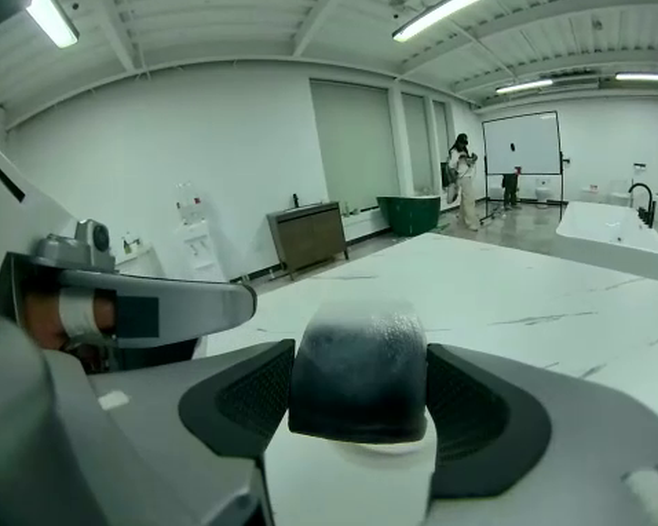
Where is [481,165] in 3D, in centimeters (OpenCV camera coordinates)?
(362.1, -233.4, 384.4)

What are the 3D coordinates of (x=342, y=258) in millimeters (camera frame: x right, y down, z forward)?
(163, -61, 2652)

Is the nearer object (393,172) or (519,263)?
(519,263)

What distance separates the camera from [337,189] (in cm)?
295.4

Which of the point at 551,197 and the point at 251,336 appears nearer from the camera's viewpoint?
the point at 251,336

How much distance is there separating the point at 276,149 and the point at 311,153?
0.48 metres

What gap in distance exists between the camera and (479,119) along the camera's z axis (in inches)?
148.96

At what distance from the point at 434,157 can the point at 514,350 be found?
176.59 inches

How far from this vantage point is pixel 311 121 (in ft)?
8.01

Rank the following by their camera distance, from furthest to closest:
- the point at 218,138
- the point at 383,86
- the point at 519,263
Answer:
the point at 383,86 → the point at 218,138 → the point at 519,263

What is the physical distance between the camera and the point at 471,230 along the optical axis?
8.695 ft

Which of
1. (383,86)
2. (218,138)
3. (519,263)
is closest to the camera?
(519,263)

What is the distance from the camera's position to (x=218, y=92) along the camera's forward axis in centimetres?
188.1

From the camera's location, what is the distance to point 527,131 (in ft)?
5.75

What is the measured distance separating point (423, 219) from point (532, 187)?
3.31 metres

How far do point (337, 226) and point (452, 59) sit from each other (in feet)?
11.30

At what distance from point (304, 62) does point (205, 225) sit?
97.78 inches

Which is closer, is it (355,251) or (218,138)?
(218,138)

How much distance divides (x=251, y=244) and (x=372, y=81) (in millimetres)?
3126

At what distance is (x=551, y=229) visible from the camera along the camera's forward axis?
6.456 feet

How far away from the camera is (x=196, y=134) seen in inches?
76.44

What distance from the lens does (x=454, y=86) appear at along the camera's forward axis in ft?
9.78

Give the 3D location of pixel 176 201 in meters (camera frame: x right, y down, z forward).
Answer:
(-1.568, -0.582, 1.877)
